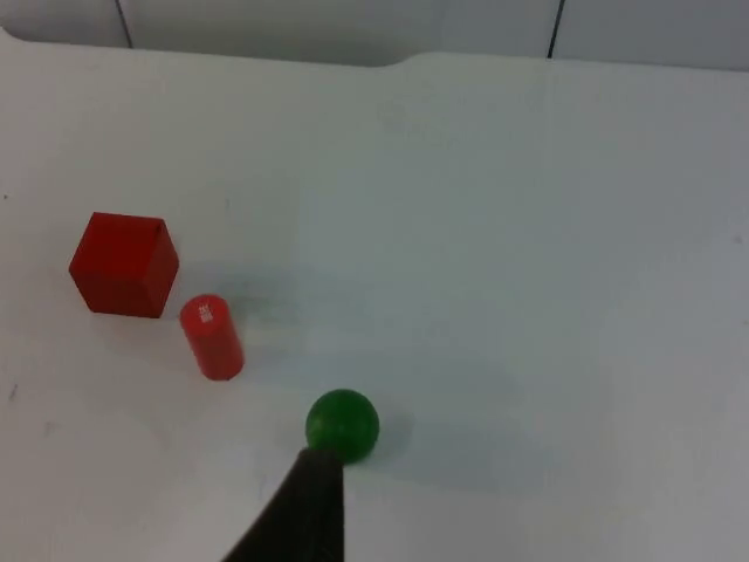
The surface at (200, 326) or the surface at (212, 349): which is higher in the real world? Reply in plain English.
The one that's higher is the surface at (200, 326).
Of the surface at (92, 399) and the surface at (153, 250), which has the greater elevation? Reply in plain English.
Of the surface at (92, 399) and the surface at (153, 250), the surface at (153, 250) is higher.
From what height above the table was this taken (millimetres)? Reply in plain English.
The camera is 410 mm above the table.
